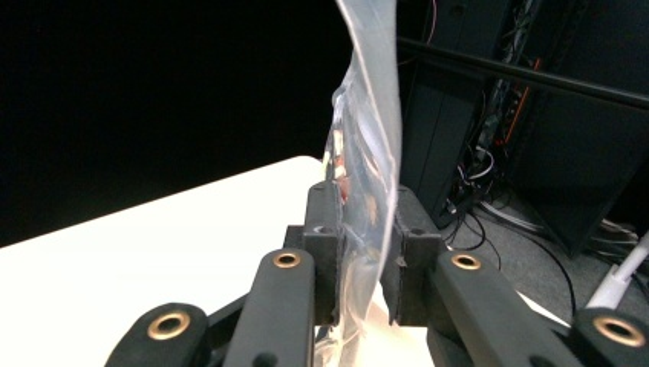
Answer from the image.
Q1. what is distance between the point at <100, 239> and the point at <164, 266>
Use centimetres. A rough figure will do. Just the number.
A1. 10

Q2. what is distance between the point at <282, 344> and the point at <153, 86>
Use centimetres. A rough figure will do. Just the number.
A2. 85

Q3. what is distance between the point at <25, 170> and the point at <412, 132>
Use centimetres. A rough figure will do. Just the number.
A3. 117

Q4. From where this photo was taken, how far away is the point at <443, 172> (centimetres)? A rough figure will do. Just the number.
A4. 128

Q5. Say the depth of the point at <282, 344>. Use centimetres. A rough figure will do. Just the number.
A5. 5

